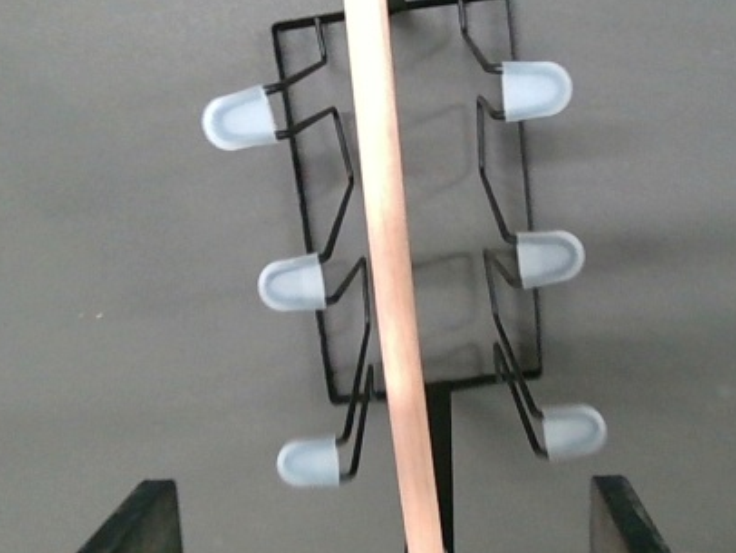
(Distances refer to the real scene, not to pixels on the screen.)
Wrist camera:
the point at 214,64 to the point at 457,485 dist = 29 cm.
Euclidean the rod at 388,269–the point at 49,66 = 27 cm.
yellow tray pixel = No yellow tray visible.
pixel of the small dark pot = Not found.
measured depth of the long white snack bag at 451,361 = Not found.
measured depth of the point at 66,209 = 42 cm.
